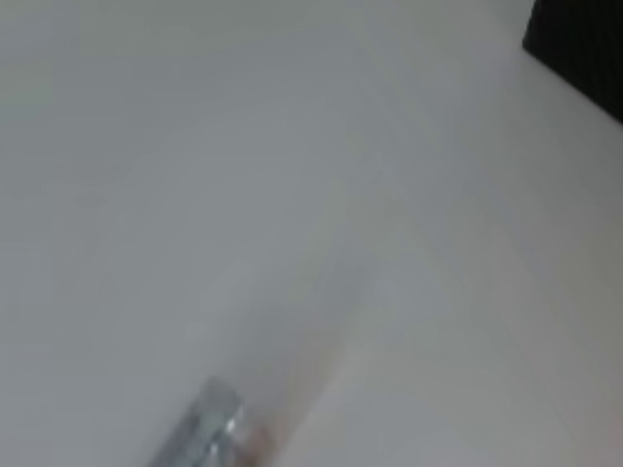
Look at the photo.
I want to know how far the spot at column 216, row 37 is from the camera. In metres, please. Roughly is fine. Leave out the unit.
0.25
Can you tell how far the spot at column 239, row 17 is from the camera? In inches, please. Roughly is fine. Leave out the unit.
10
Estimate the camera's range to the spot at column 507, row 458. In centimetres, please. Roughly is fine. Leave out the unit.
22
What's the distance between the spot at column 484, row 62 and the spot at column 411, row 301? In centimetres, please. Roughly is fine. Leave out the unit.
5
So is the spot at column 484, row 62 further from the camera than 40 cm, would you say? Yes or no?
No
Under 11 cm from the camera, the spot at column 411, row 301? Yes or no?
No
